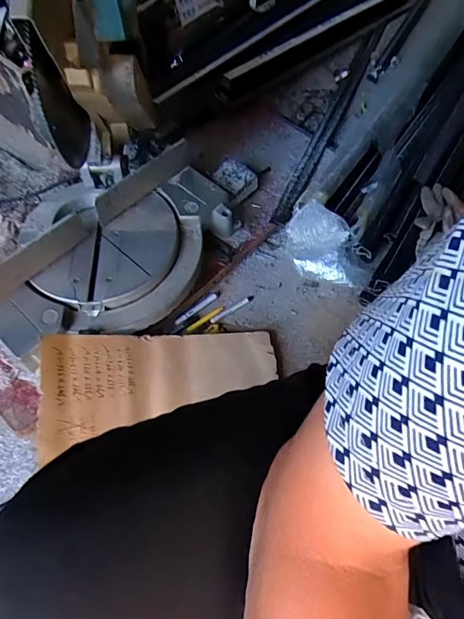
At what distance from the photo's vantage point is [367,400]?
16.4 cm

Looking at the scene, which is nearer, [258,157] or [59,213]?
[59,213]

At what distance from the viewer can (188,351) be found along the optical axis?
2.332 feet

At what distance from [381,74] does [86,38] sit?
0.939m

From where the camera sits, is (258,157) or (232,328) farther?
(258,157)

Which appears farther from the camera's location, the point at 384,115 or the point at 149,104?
the point at 384,115

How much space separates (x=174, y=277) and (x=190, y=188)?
7.41 inches

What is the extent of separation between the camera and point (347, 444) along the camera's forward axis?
0.170 meters

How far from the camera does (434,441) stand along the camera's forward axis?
14.2cm

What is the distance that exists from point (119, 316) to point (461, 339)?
2.005 ft

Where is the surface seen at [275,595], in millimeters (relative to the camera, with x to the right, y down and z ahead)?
(20, 130, 185)

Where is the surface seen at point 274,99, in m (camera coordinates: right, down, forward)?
(0.112, -0.551, 1.067)

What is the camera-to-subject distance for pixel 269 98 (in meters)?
1.061

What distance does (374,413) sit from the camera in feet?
0.528

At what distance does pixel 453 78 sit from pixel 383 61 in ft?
0.642

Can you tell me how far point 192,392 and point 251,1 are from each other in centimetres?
106.3

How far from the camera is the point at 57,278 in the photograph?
689mm

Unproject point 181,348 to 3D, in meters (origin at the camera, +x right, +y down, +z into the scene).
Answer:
(-0.088, 0.068, 0.708)

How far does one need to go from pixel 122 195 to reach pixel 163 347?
28.2 cm

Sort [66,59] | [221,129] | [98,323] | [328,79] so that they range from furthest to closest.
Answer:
[328,79] > [221,129] > [98,323] > [66,59]

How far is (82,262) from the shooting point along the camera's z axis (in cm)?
70.5

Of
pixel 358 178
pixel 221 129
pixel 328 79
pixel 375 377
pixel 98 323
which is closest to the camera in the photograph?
pixel 375 377

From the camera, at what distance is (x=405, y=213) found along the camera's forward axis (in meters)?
0.881
